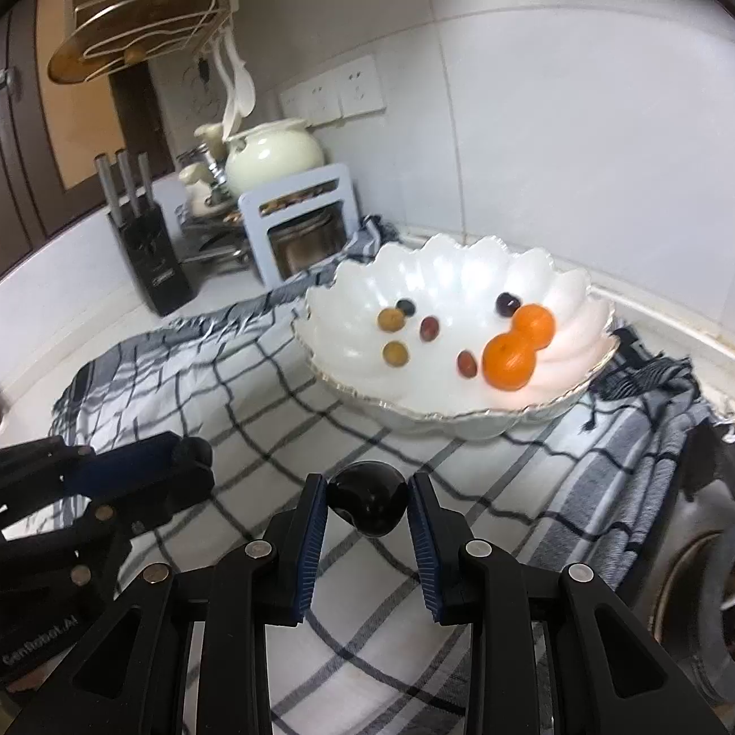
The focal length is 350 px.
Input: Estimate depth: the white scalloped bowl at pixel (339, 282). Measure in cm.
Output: Approx. 35.6 centimetres
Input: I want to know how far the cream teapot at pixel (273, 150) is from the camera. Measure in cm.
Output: Approx. 39.6 centimetres
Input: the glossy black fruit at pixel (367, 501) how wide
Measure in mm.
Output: Approx. 28 millimetres
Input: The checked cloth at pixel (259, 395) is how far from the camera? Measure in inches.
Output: Approx. 13.1 inches
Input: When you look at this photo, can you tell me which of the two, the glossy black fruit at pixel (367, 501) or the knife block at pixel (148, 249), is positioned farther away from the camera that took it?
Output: The knife block
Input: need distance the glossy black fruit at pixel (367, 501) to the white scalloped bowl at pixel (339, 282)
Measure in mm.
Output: Approx. 287 millimetres
